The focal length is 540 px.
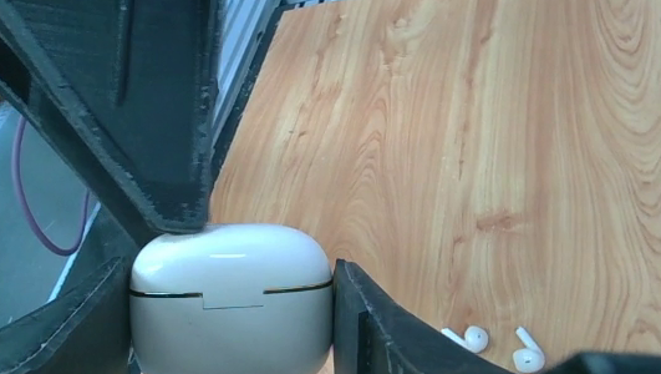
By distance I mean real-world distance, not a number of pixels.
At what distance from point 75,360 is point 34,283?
1.894 feet

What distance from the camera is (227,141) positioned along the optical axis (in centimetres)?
60.4

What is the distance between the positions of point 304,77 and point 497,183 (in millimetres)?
264

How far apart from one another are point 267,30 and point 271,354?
0.646 metres

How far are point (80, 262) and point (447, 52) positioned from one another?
0.452m

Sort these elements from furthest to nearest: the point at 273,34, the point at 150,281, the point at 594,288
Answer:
1. the point at 273,34
2. the point at 594,288
3. the point at 150,281

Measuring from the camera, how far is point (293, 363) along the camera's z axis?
5.13 inches

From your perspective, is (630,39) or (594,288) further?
(630,39)

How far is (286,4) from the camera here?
79.4 cm

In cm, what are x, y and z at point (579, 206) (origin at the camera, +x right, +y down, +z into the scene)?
(17.8, 1.5, 41.8)

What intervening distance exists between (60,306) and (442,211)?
1.254ft

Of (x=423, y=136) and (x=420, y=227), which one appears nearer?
(x=420, y=227)

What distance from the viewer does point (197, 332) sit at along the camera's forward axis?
125mm

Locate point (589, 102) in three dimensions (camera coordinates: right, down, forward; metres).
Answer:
(0.205, -0.067, 0.469)

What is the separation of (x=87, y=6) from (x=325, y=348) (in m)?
0.103

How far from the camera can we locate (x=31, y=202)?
675mm

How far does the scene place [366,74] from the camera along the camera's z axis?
0.585 metres

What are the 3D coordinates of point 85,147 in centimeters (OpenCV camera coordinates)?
(-7.6, -1.2, 15.7)

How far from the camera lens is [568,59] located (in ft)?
1.651

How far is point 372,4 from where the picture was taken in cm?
65.6

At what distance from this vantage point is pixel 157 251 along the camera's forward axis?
127 millimetres

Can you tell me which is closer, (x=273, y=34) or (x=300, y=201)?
(x=300, y=201)

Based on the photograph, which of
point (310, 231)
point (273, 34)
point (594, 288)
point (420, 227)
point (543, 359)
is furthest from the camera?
point (273, 34)
